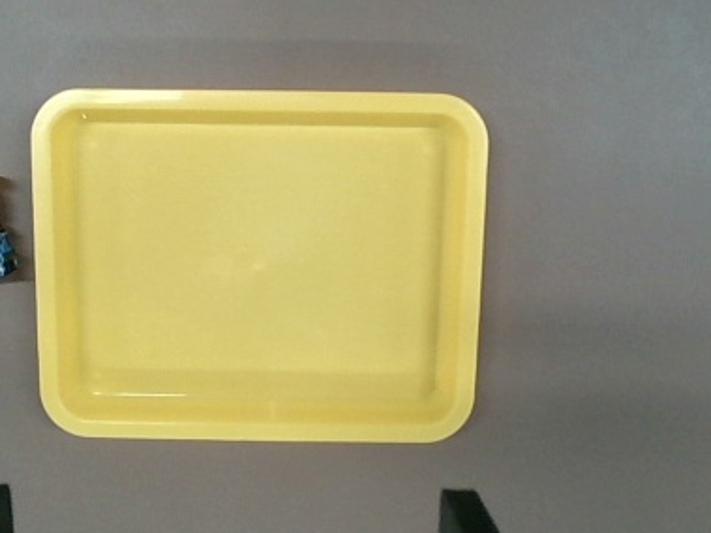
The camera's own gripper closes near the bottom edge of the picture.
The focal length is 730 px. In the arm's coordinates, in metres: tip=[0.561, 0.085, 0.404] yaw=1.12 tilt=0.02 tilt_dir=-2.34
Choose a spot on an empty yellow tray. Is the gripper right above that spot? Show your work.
Empty yellow tray: pixel (259, 259)
Where the gripper would land: (274, 262)
Error right in the picture ≈ -0.011 m
Error up in the picture ≈ 0.002 m
Picture right, in the arm's axes = (cos(yaw), sin(yaw)) = (cos(1.12), sin(1.12)) = (0.436, 0.900)
Picture up, in the arm's axes = (-sin(yaw), cos(yaw)) = (-0.900, 0.436)
Move = error right * picture right + error up * picture up = -0.011 * (0.436, 0.900) + 0.002 * (-0.900, 0.436) = (-0.007, -0.009) m
Goal = tip + move = (0.561, 0.085) + (-0.007, -0.009) = (0.554, 0.076) m
Distance to move = sqrt((-0.007)^2 + (-0.009)^2) = 0.011 m
Lined up (within 0.02 m)? 0.011 < 0.02, so yes
